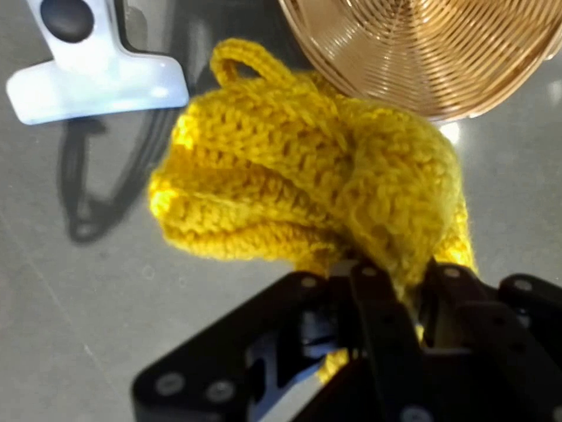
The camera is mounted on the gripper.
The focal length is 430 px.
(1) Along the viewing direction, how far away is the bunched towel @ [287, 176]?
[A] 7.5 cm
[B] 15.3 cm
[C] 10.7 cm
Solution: B
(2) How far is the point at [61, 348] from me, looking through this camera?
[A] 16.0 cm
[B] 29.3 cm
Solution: B
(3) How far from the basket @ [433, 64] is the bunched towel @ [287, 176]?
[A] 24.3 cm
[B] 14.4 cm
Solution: B
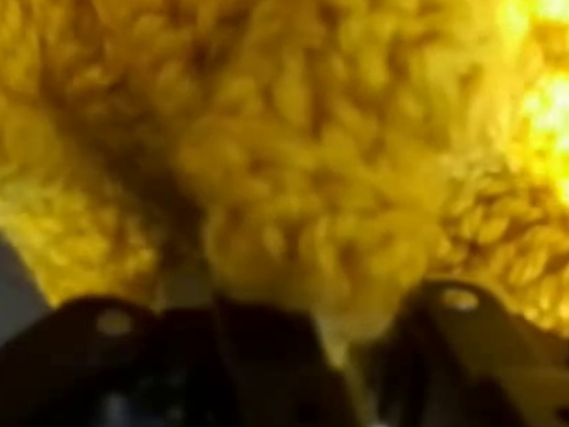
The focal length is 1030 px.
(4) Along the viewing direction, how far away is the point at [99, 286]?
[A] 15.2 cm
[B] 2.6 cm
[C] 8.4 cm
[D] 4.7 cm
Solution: A
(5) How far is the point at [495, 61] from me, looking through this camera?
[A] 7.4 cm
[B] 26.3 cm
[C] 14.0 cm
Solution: C
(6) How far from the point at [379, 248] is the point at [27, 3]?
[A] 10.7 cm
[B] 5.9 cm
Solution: B
